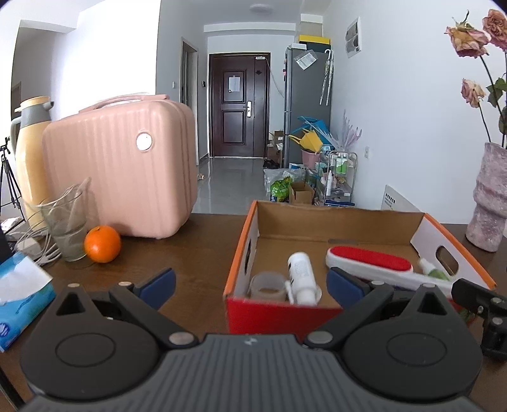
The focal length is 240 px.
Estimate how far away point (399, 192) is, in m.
1.152
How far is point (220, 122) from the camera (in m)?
4.387
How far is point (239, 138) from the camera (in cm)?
449.3
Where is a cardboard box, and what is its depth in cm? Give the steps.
Position in the image: (301, 193)
Edges: (289, 192), (314, 194)
Apparent span = sqrt((314 - 289)^2 + (194 - 192)^2) = 25 px
True span ≈ 22.6 cm
Distance = focal length * true span / apparent span = 240 * 22.6 / 25 = 217.0 cm
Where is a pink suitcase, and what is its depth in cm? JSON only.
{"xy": [136, 149], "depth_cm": 31.5}
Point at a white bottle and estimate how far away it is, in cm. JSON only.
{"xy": [301, 276], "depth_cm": 25.7}
